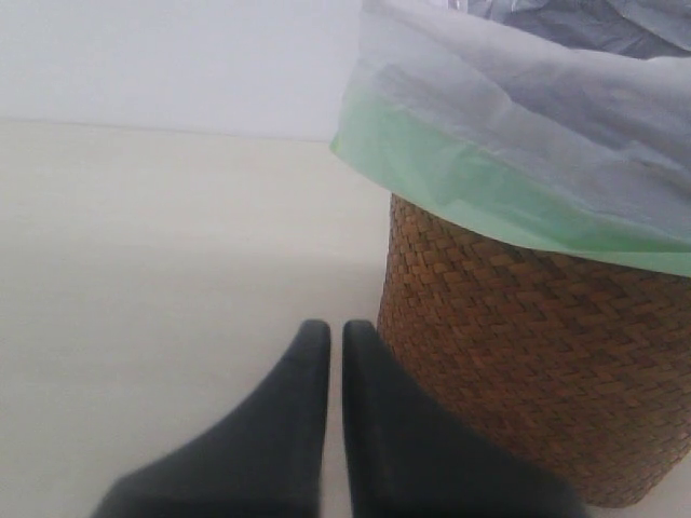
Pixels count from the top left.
Find the wastebasket and give the pixel.
(518, 368)
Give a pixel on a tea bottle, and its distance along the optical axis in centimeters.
No tea bottle in view, so I can't say.
